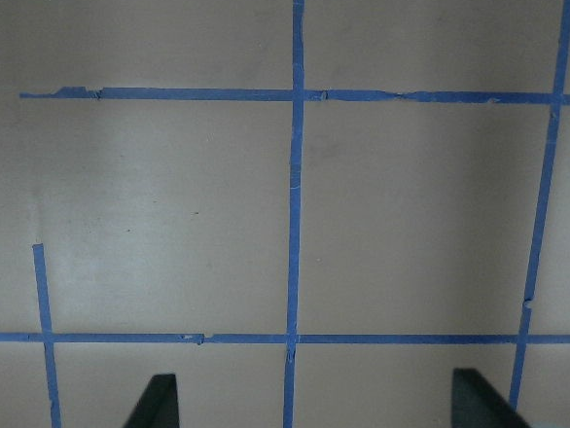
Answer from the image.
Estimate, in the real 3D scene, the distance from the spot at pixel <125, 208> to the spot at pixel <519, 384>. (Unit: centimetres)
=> About 44.8 cm
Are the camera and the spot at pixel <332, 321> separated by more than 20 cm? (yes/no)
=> Yes
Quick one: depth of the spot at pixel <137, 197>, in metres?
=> About 0.429 m
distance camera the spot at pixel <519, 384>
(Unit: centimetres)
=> About 48.4 cm
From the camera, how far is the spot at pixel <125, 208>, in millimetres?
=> About 430 mm
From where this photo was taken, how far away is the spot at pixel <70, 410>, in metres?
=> About 0.474 m
